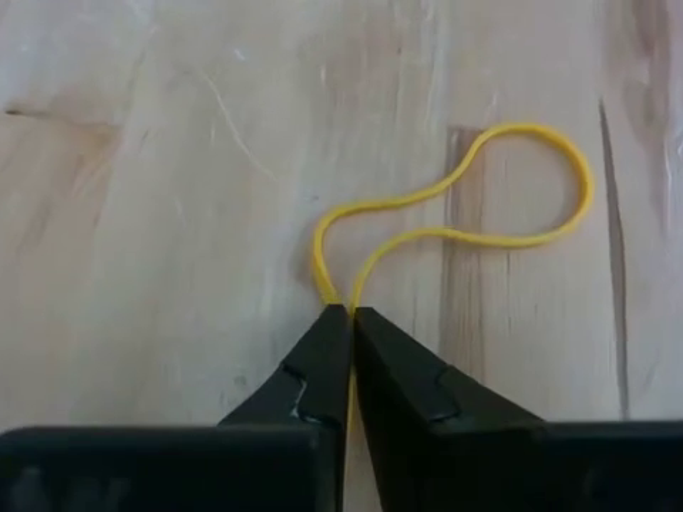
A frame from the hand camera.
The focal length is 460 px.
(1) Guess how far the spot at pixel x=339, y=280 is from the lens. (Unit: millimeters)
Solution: 106 mm
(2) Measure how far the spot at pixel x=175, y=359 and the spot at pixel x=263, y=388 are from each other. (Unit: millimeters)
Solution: 39 mm
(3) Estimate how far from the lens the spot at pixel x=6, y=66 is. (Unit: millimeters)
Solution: 110 mm
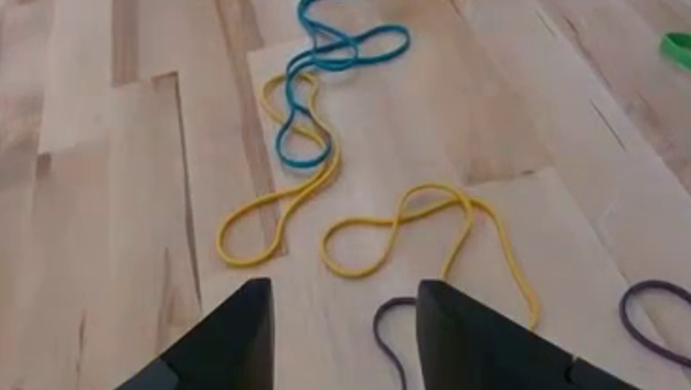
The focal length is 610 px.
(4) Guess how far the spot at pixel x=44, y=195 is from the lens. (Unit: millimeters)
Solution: 319 mm
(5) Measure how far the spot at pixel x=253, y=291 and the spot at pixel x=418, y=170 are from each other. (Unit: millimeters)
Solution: 212 mm
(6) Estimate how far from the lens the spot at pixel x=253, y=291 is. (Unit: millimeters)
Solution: 99 mm
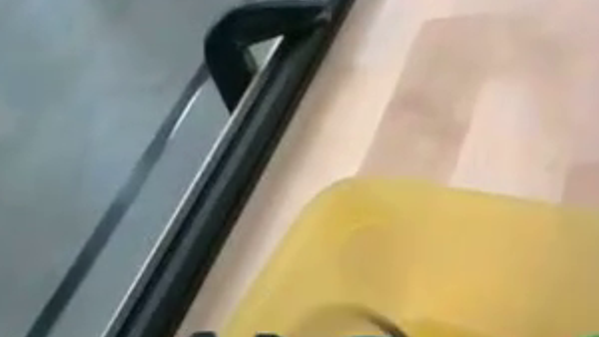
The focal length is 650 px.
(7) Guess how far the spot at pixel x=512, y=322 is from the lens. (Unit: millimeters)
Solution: 211 mm
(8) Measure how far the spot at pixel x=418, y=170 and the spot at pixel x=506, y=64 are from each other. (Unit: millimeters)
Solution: 74 mm
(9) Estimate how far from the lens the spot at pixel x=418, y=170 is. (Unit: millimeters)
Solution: 309 mm
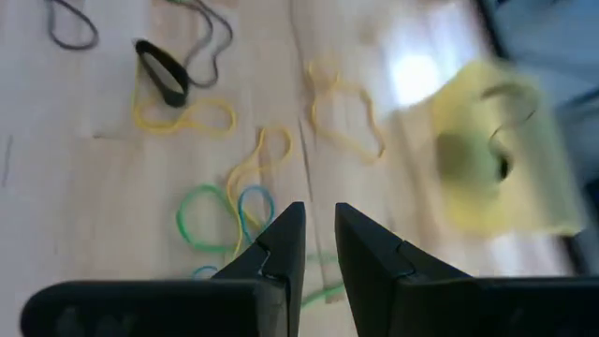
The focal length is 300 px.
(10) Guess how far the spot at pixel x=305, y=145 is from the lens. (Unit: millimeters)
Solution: 284 mm
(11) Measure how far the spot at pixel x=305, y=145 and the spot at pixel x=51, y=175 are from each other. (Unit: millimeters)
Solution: 192 mm
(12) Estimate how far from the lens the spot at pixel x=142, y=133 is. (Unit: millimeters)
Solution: 229 mm
